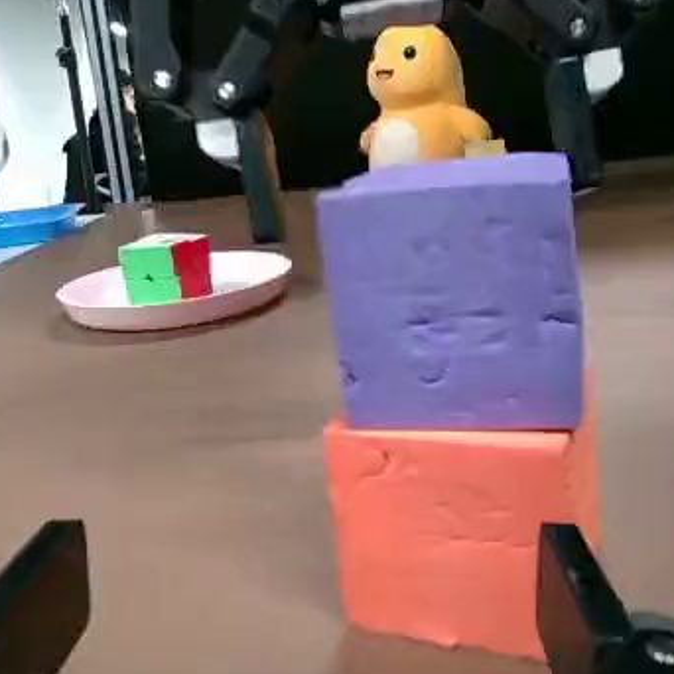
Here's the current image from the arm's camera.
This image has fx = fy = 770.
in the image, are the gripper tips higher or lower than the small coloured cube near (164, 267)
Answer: In the image, the gripper tips appear lower than the small coloured cube near (164, 267).
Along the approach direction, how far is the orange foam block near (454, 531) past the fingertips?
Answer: The approach depth from the fingertips to the orange foam block near (454, 531) is about 38 millimetres.
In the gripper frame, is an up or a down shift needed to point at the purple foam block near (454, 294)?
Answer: In gripper coordinates, the vertical direction toward the purple foam block near (454, 294) is up.
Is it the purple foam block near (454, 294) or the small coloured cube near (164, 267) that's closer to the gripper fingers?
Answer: From the fingertips, the nearer of the purple foam block near (454, 294) and the small coloured cube near (164, 267) is the purple foam block.
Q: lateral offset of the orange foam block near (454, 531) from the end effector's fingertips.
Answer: Compared with the fingertips, the orange foam block near (454, 531) sits off to the side by 32 millimetres right.
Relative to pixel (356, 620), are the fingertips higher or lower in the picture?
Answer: In the picture, the fingertips appear higher than pixel (356, 620).
